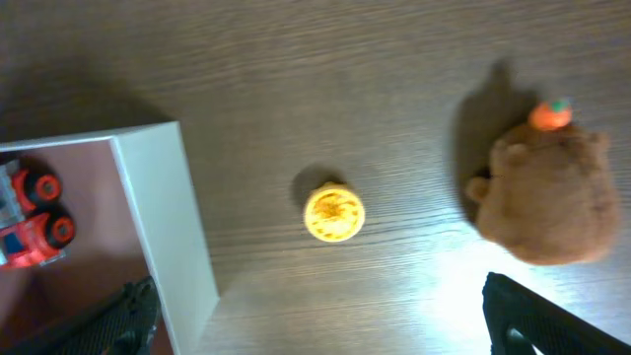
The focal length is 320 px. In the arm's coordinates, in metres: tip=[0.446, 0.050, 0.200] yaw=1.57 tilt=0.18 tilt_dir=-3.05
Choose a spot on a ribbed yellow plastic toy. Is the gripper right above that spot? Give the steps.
Ribbed yellow plastic toy: pixel (333, 208)
Going straight down, the gripper lands at: (317, 157)
Gap right in the picture ≈ 0.015 m
Gap up in the picture ≈ -0.041 m
Picture right, in the arm's axes = (cos(yaw), sin(yaw)) = (cos(1.57), sin(1.57)) = (0.001, 1.000)
Picture up, in the arm's axes = (-sin(yaw), cos(yaw)) = (-1.000, 0.001)
Move = gap right · picture right + gap up · picture up = 0.015 · (0.001, 1.000) + (-0.041) · (-1.000, 0.001) = (0.041, 0.015) m
New position = tip + move = (0.446, 0.050) + (0.041, 0.015) = (0.487, 0.065) m
Distance to move = √(0.041² + 0.015²) = 0.044 m
Lined up (within 0.02 m)? 0.044 ≥ 0.02, so no
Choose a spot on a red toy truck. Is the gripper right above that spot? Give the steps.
Red toy truck: pixel (35, 221)
Going straight down, the gripper lands at: (317, 157)
Gap right in the picture ≈ -0.247 m
Gap up in the picture ≈ -0.053 m
Picture right, in the arm's axes = (cos(yaw), sin(yaw)) = (cos(1.57), sin(1.57)) = (0.001, 1.000)
Picture up, in the arm's axes = (-sin(yaw), cos(yaw)) = (-1.000, 0.001)
Move = gap right · picture right + gap up · picture up = -0.247 · (0.001, 1.000) + (-0.053) · (-1.000, 0.001) = (0.053, -0.247) m
New position = tip + move = (0.446, 0.050) + (0.053, -0.247) = (0.499, -0.197) m
Distance to move = √(0.053² + (-0.247)²) = 0.253 m
Lined up (within 0.02 m)? 0.253 ≥ 0.02, so no
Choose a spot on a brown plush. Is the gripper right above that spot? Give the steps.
Brown plush: pixel (548, 212)
Going straight down, the gripper lands at: (317, 157)
Gap right in the picture ≈ 0.166 m
Gap up in the picture ≈ -0.023 m
Picture right, in the arm's axes = (cos(yaw), sin(yaw)) = (cos(1.57), sin(1.57)) = (0.001, 1.000)
Picture up, in the arm's axes = (-sin(yaw), cos(yaw)) = (-1.000, 0.001)
Move = gap right · picture right + gap up · picture up = 0.166 · (0.001, 1.000) + (-0.023) · (-1.000, 0.001) = (0.023, 0.166) m
New position = tip + move = (0.446, 0.050) + (0.023, 0.166) = (0.469, 0.216) m
Distance to move = √(0.023² + 0.166²) = 0.168 m
Lined up (within 0.02 m)? 0.168 ≥ 0.02, so no
